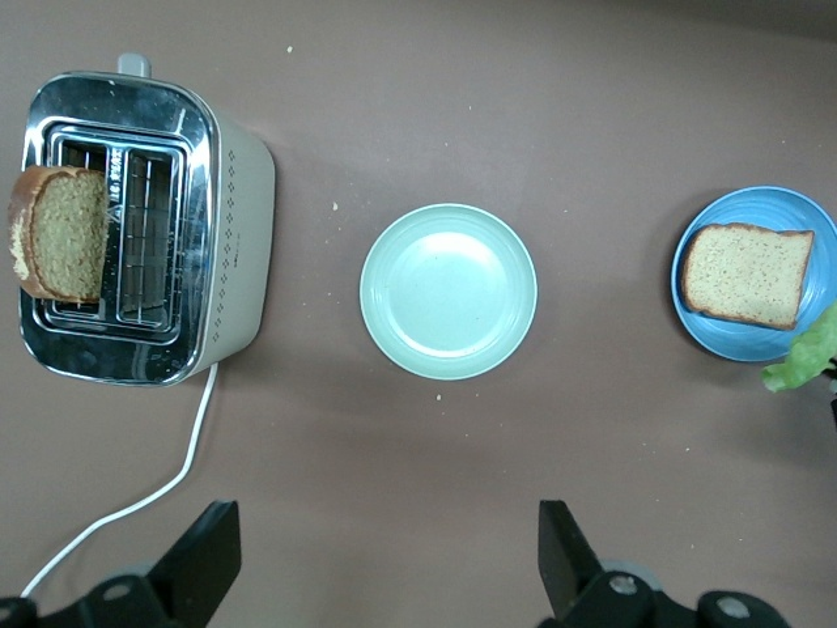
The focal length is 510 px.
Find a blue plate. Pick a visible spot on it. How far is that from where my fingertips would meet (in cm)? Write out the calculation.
Where the fingertips would meet: at (391, 510), depth ~ 16.4 cm
Blue plate: at (774, 208), depth ~ 57.5 cm
Ahead = object depth - fingertip depth = 57.5 - 16.4 = 41.1 cm
Right of the fingertips ~ 41.3 cm
Down from the fingertips ~ -18.9 cm
Distance = sqrt(ahead**2 + right**2 + down**2) = sqrt(41.1**2 + 41.3**2 + (-18.9)**2) = 61.3 cm
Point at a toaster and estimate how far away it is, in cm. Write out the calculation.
Position in the image: (190, 177)
Opposite edges: (144, 385), (151, 79)
Apparent size = sqrt((151 - 144)**2 + (385 - 79)**2) = 306 px
Real size ~ 24.3 cm
Distance = focal length * real size / apparent size = 510 * 24.3 / 306 = 40.5 cm
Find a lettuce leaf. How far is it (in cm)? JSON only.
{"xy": [815, 346], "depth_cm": 45.6}
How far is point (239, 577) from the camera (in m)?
0.64
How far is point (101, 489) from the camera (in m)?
0.62
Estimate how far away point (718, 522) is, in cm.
63.0
